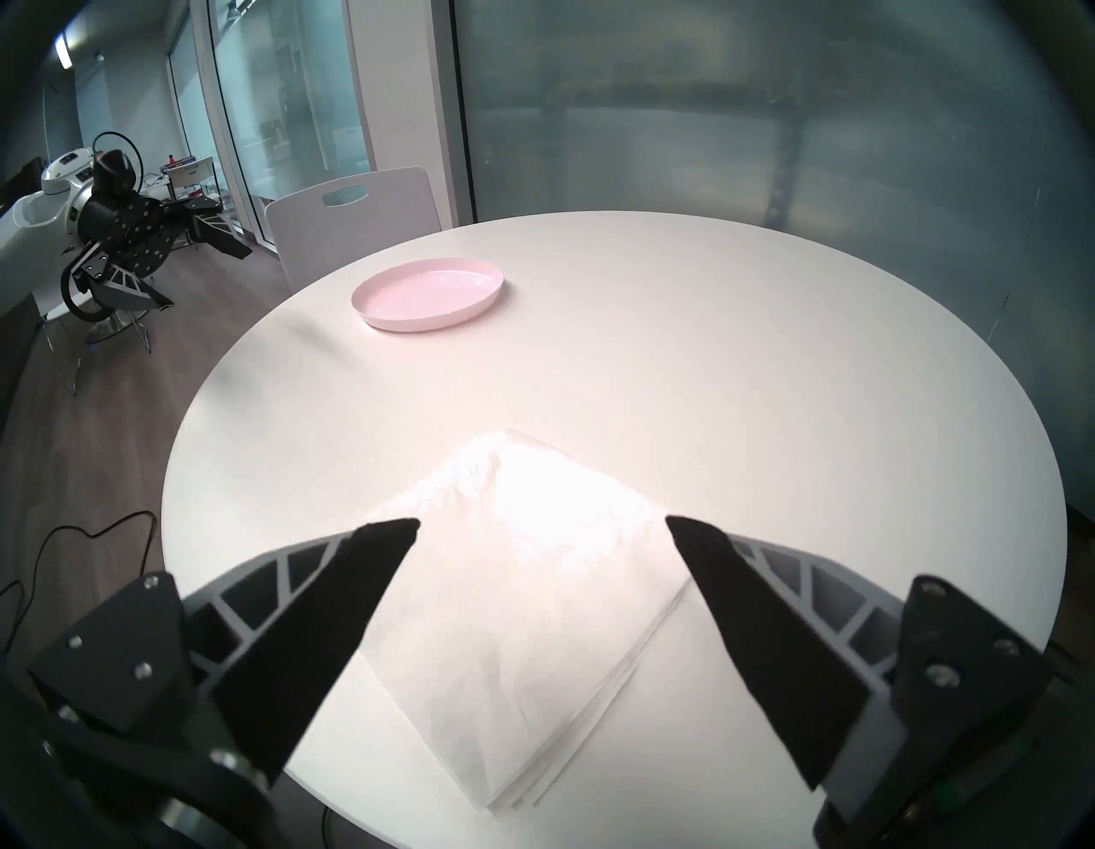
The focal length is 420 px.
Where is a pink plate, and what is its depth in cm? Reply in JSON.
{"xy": [446, 290], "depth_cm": 52.6}
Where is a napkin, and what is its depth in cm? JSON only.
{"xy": [519, 614], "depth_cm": 20.9}
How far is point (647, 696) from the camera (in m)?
0.18
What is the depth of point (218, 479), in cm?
29.2
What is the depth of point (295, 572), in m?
0.07
